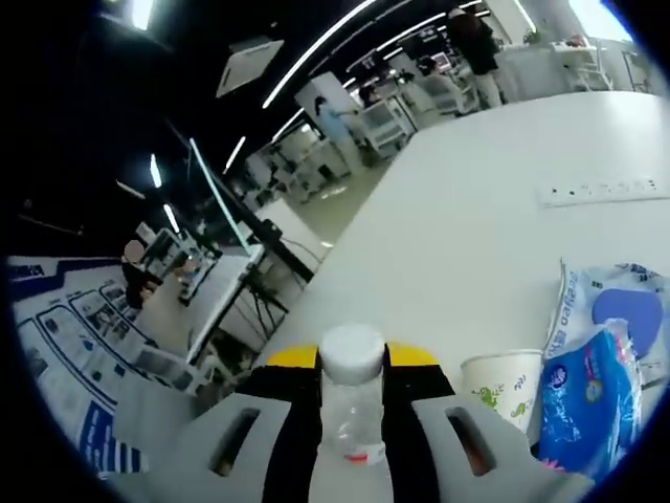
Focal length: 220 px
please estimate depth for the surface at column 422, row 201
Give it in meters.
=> 0.453 meters
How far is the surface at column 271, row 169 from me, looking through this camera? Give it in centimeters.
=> 479.6 centimeters
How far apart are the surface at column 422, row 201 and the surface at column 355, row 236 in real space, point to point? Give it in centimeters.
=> 17.5 centimeters
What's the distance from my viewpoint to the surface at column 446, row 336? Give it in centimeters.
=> 22.0 centimeters
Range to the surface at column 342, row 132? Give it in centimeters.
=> 318.0 centimeters
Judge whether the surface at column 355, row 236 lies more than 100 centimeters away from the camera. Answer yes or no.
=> No
